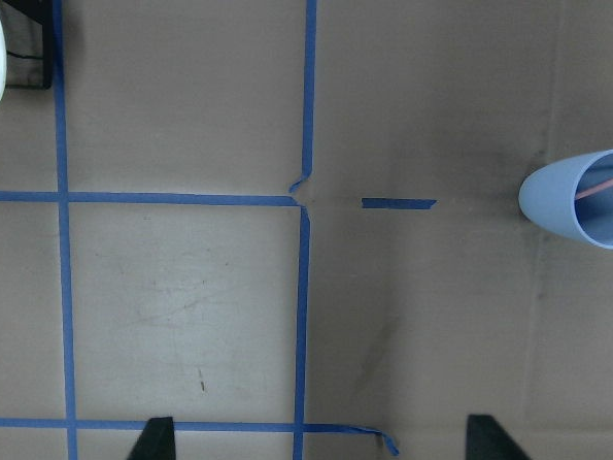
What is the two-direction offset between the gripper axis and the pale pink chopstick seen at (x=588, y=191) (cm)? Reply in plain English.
The gripper should go 25.6 centimetres to the right and 8.1 centimetres up.

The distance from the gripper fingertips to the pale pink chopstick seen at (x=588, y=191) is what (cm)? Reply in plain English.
The gap is 38.0 centimetres.

